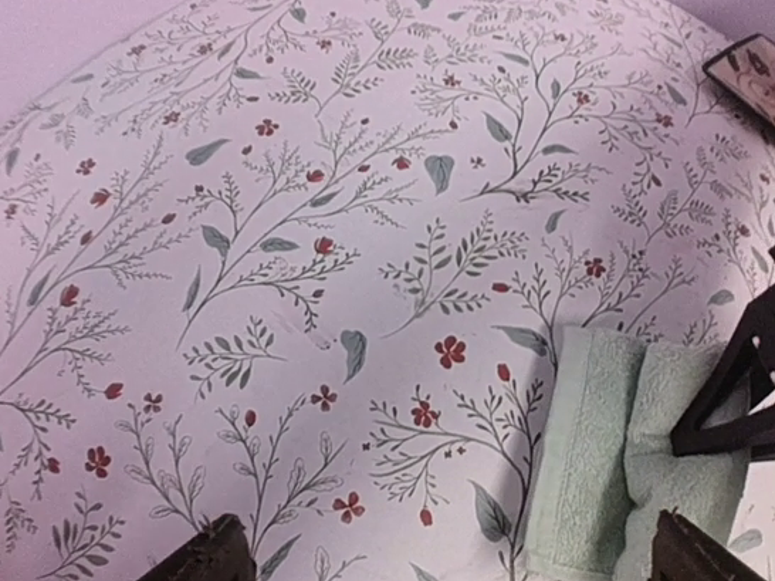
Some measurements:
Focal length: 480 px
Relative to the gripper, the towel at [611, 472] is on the right.
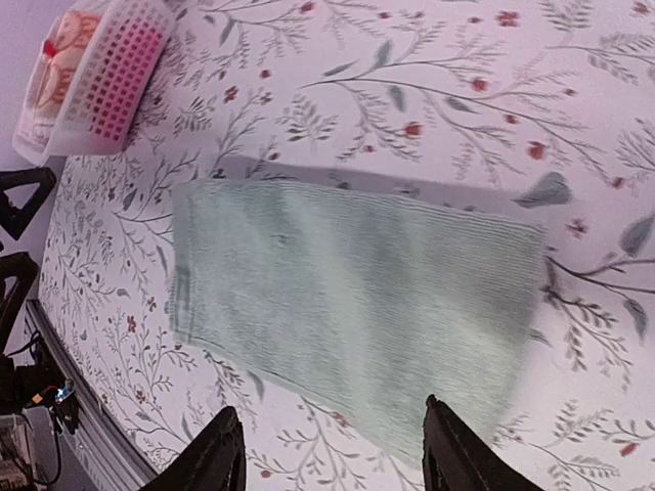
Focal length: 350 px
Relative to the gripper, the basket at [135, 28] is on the left.
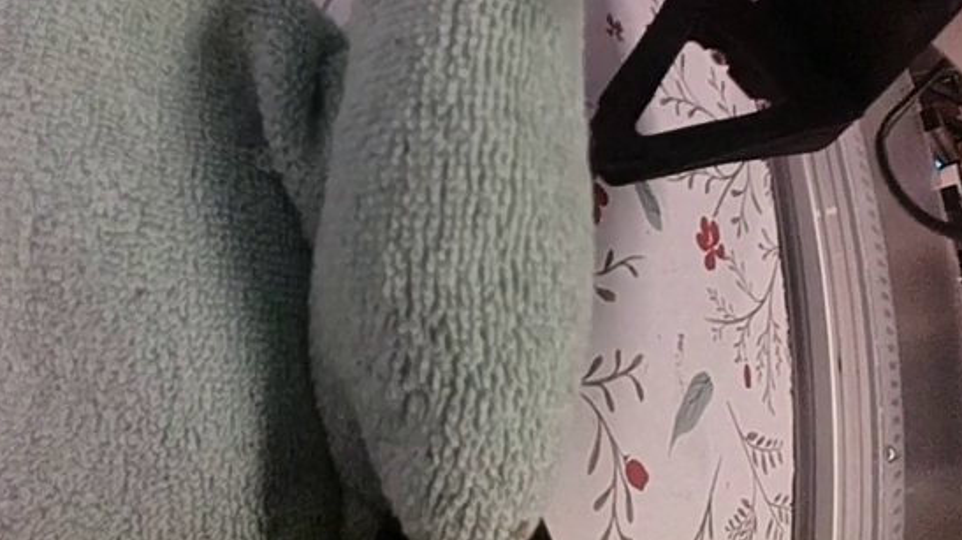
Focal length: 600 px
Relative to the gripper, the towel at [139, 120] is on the left.
